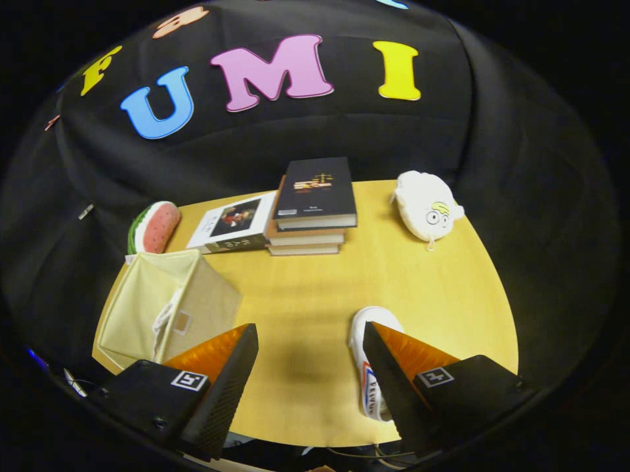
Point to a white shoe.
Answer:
[359,335]

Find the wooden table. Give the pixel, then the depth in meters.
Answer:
(306, 288), 0.425 meters

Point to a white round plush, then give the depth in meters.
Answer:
[427,206], 0.413 meters

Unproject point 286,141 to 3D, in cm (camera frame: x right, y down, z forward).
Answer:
(-9.7, -37.4, 67.5)

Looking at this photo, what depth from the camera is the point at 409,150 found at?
0.706 metres

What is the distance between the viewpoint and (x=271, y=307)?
1.319 ft

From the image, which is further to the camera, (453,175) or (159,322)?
(453,175)

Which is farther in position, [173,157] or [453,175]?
[453,175]

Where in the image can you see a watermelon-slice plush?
(155,226)

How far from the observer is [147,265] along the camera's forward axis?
35.2 cm

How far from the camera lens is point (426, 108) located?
56.2cm

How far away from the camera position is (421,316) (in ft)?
1.086

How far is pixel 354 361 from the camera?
0.295 meters

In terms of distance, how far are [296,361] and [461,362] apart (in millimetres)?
321

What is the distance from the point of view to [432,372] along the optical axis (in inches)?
2.46

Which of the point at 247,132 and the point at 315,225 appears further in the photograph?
the point at 247,132

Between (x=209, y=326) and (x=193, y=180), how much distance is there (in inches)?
27.64

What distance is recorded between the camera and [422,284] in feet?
1.250

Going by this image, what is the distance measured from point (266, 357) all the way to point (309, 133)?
2.408ft

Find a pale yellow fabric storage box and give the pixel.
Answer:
(168, 309)

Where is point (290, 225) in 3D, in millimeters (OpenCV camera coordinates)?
(-50, -25, 435)

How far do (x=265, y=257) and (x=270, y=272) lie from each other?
0.053 m
